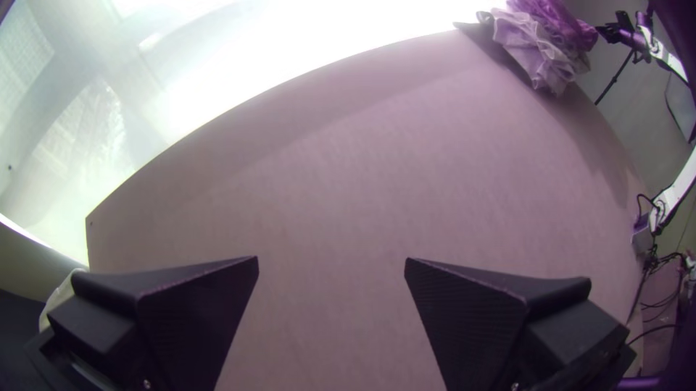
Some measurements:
Operator: How much further from the camera does the spot at pixel (376, 110) appear to be than the spot at pixel (462, 258)?
1. 0.045 m 2. 0.086 m 3. 0.012 m 4. 0.024 m
Robot: 2
Operator: What distance is the spot at pixel (533, 212) from the camera at?
1. 1.027 m 2. 0.262 m 3. 0.519 m 4. 0.132 m
Robot: 2
Operator: Identify the one closer to the camera: the spot at pixel (373, 236) or the spot at pixel (364, 31).
1. the spot at pixel (364, 31) 2. the spot at pixel (373, 236)
Robot: 2
Operator: What's the camera's distance to the spot at pixel (412, 64)?
1. 0.108 m 2. 0.202 m 3. 0.378 m
Robot: 3
Operator: Need depth of the spot at pixel (446, 296) from the camera.
1. 0.024 m 2. 0.074 m 3. 0.042 m 4. 0.014 m
Robot: 2
Operator: Can you estimate how far the spot at pixel (446, 296) is from the spot at pixel (373, 236)?
1. 0.193 m 2. 0.363 m
Robot: 1
